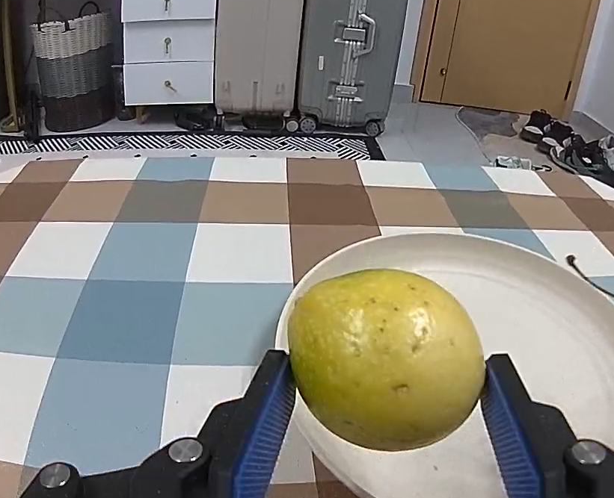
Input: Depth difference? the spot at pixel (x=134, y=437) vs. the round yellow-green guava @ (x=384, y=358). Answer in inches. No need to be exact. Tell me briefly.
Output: Roughly 4 inches farther from the camera.
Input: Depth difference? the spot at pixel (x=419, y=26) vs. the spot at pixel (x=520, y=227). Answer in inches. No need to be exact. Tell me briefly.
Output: Roughly 80 inches farther from the camera.
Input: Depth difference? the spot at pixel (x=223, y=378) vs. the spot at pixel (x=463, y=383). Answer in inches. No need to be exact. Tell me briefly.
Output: Roughly 6 inches farther from the camera.
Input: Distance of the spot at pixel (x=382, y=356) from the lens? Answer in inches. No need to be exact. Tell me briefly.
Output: It's roughly 4 inches from the lens.
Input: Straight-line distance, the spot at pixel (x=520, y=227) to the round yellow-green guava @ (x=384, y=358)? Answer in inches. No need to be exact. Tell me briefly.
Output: That's roughly 14 inches.
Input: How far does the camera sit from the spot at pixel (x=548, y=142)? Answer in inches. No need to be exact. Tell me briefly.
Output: Looks like 83 inches.
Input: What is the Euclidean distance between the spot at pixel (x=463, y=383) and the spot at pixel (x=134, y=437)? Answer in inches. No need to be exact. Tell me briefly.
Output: That's roughly 7 inches.
